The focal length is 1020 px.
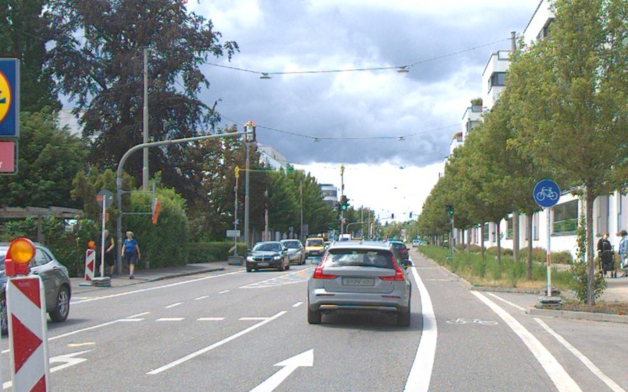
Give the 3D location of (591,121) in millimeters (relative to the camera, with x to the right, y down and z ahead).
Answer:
(5748, -1460, 20898)

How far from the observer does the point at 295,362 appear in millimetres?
12261

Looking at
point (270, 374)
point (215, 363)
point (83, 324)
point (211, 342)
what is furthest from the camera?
point (83, 324)

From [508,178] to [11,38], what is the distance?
159ft

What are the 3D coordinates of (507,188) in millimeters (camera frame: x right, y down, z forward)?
(6153, -238, 32019)

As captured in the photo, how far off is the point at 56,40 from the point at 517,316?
5281 cm

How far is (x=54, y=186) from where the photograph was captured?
4356cm

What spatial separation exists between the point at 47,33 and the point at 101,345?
57.4 meters

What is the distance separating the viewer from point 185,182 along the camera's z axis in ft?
221

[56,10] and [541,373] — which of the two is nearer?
[541,373]

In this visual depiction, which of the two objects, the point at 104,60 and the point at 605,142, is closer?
the point at 605,142

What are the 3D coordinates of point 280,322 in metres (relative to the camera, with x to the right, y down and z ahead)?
(-0.61, 2.17, 18.29)

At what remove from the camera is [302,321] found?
1850cm

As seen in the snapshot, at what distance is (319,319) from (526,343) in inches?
163

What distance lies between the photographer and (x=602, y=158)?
70.4 feet

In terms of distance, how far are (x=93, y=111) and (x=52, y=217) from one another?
26277 millimetres

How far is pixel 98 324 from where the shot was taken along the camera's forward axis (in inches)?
738

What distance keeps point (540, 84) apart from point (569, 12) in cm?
160

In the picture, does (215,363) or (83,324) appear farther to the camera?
(83,324)

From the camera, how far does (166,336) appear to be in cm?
1595

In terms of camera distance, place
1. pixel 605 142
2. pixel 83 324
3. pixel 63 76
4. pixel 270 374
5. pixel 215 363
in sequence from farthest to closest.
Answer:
1. pixel 63 76
2. pixel 605 142
3. pixel 83 324
4. pixel 215 363
5. pixel 270 374

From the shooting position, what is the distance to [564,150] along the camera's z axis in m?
20.8

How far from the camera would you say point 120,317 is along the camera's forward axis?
20353 millimetres
